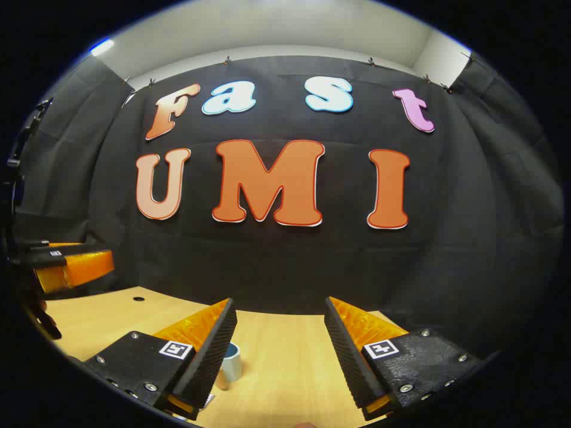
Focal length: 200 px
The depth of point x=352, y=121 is 48 cm.
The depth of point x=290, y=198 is 50 cm.
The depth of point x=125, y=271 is 51 cm.
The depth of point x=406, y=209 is 48 cm.
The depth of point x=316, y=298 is 52 cm.
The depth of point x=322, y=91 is 48 cm.
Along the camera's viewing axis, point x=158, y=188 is 54 cm out.
